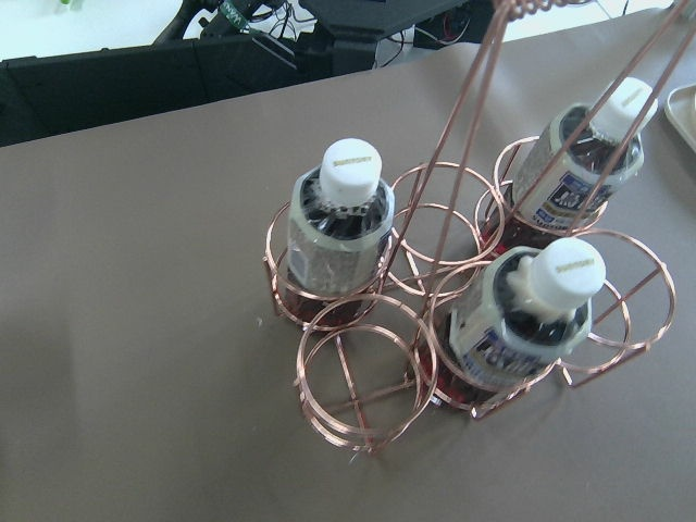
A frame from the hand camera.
Prompt: How far off is the spot at pixel (447, 19) from whoever took this picture (inches)? Round it. Return JSON.
Response: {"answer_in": 27}

Prompt: Compute the depth of the spot at pixel (335, 501) in camera coordinates. Use inches. Round it. Return JSON.
Response: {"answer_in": 15}

Prompt: How far from the camera would you say the spot at pixel (631, 128) is (inches)? Round it. Return JSON.
Response: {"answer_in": 11}

Prompt: the depth at the spot at pixel (162, 362) (inches)? Round it. Return JSON.
Response: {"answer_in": 17}

Prompt: Camera distance of the spot at pixel (393, 351) (inches)? Round it. Return JSON.
Response: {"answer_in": 17}

Prompt: need distance the spot at pixel (396, 350) to the spot at pixel (335, 501)
Use inches. Round it. Return JSON.
Response: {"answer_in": 5}

